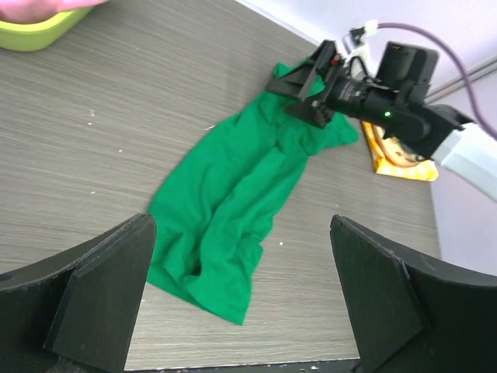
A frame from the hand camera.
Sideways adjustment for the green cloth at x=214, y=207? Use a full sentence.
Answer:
The left/right displacement of the green cloth at x=214, y=207 relative to the tool tip is 5.0 centimeters to the left.
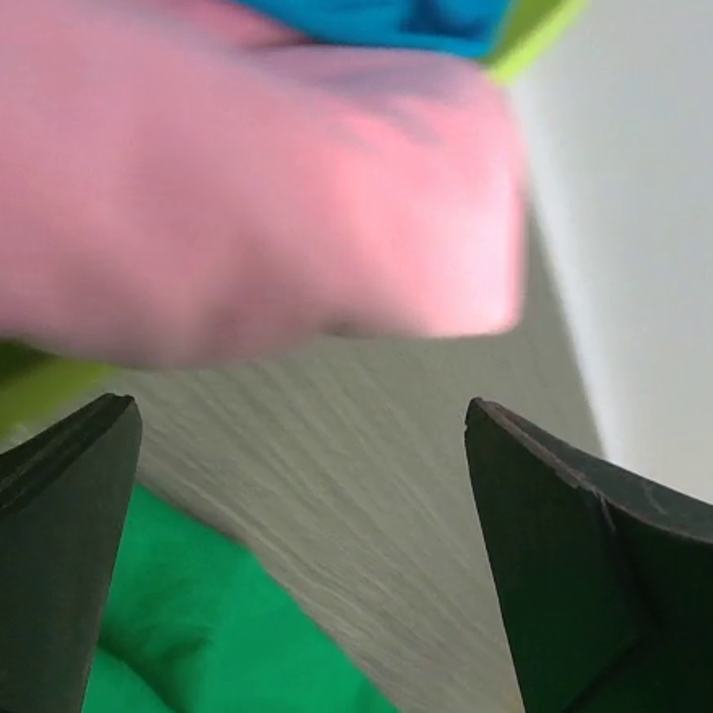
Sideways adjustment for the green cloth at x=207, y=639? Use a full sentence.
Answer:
The left/right displacement of the green cloth at x=207, y=639 relative to the tool tip is 3.9 centimeters to the left.
